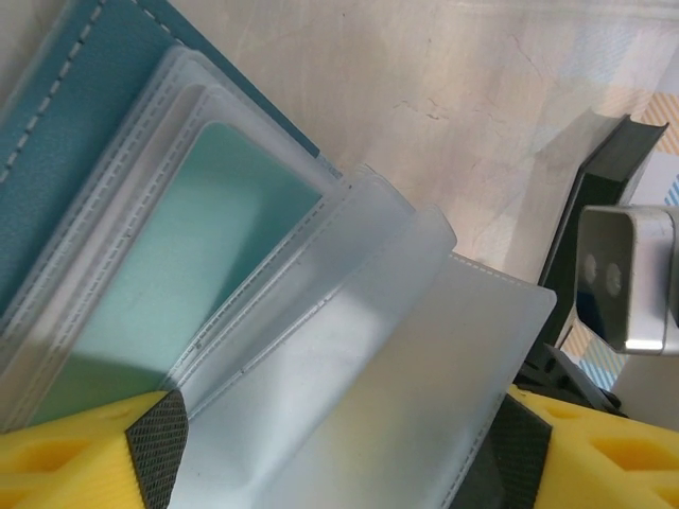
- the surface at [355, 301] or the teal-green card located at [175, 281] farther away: the surface at [355, 301]
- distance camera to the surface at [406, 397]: 102 mm
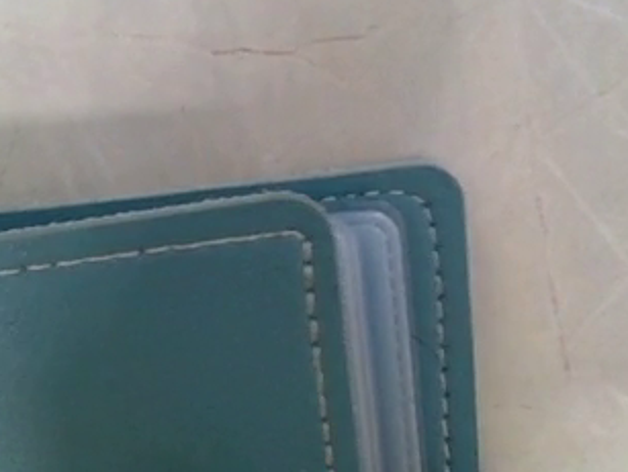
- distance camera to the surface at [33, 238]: 75 mm
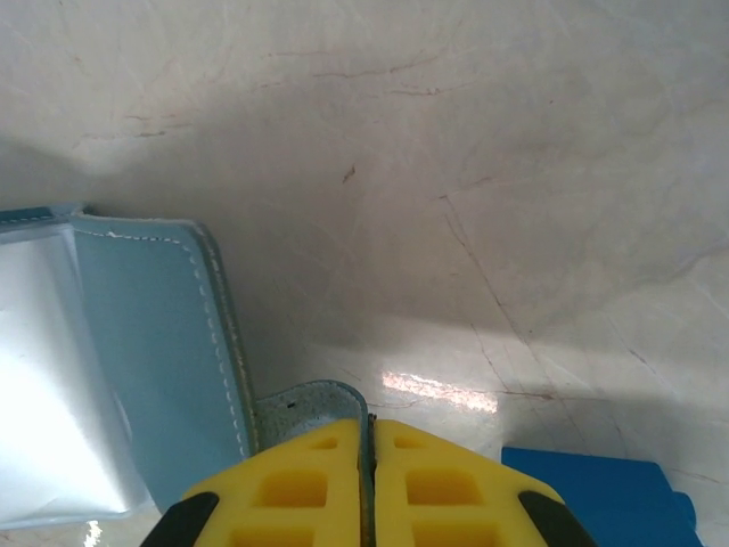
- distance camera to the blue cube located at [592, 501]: 102 mm
